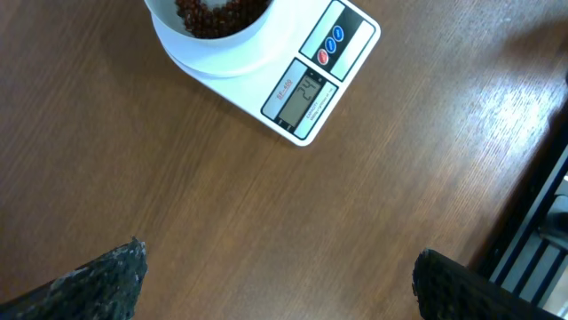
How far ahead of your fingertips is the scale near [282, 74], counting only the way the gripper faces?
9.1 in more.
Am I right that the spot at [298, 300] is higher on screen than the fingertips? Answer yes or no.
No.
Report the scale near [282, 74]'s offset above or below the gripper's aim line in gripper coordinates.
Go 0.9 in up.
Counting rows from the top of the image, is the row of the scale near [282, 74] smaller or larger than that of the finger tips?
The row number is smaller for the scale near [282, 74].
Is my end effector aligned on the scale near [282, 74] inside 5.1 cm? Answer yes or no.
yes
